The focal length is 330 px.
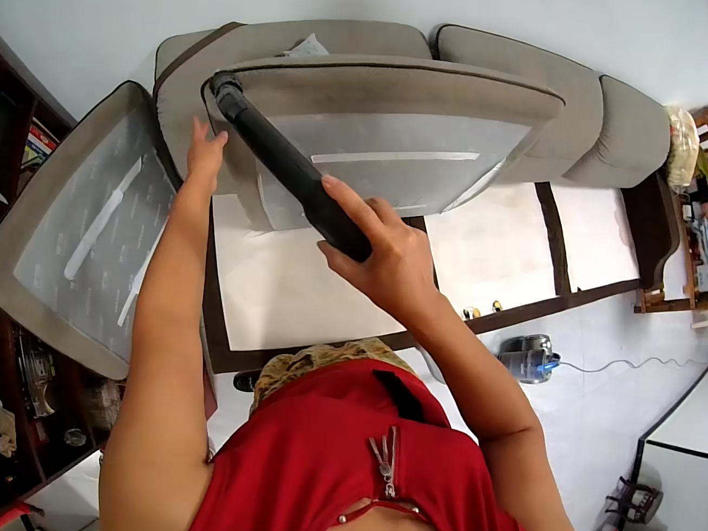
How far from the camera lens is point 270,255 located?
1.173m

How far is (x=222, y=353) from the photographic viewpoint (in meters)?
1.079

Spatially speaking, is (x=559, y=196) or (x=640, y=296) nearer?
(x=559, y=196)

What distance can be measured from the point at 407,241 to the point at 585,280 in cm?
159.8

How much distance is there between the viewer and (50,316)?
0.595m

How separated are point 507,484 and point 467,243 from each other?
3.914ft

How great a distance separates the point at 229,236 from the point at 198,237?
0.788 meters

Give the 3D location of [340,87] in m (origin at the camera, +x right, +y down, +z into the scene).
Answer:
(-0.019, -0.305, 0.515)

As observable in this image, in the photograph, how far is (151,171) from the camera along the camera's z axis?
0.961 metres

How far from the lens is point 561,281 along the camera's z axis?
1402mm

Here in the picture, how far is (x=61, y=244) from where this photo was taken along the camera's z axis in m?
0.629

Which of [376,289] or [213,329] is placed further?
[213,329]

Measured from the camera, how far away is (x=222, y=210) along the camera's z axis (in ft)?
3.922

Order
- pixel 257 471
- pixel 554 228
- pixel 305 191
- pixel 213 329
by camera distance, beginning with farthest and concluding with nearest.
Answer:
pixel 554 228 → pixel 213 329 → pixel 305 191 → pixel 257 471

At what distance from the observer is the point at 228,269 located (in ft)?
3.727

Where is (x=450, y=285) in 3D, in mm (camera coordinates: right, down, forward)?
(388, 77, 1303)

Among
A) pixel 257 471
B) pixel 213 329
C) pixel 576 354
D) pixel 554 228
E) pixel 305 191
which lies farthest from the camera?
pixel 576 354

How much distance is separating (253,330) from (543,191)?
1.485 metres

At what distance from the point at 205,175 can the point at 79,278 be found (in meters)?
0.643

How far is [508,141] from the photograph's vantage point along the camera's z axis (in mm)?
716

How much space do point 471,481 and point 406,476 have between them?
6.5 cm

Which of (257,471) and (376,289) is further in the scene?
(376,289)

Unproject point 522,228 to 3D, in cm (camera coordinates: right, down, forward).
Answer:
(79.4, -17.4, 141.6)
